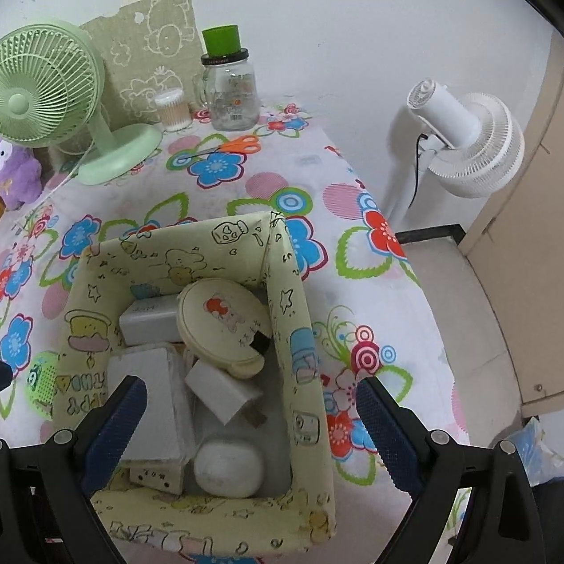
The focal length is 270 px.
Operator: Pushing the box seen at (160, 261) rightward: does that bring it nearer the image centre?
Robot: Yes.
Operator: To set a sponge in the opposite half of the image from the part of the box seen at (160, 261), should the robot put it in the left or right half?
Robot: Right.
